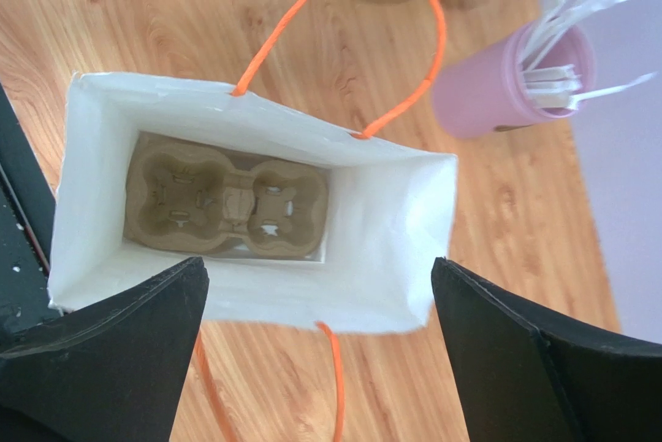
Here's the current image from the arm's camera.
Query: How should I move, left or right, to get my gripper in line with the pulp cup carrier located at (225, 207)?
Result: left
Query: Tool tip moves 8 cm along its heading. Still short of the pulp cup carrier located at (225, 207) afterwards? True or false?
Result: true
